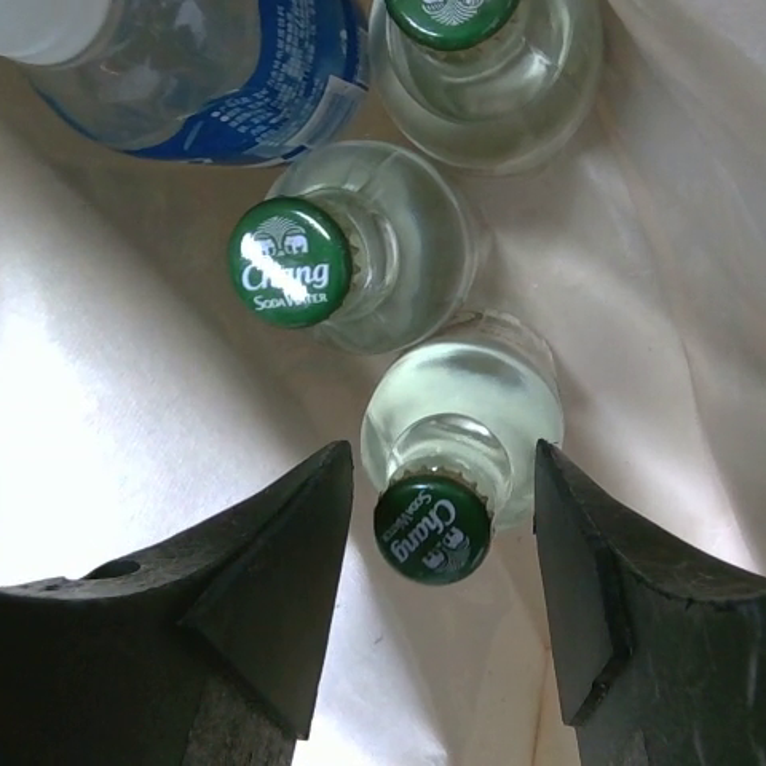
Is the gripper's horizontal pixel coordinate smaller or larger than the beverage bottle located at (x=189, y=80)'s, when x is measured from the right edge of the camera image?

smaller

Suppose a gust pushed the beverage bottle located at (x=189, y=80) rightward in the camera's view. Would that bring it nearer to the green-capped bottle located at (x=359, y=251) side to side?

yes

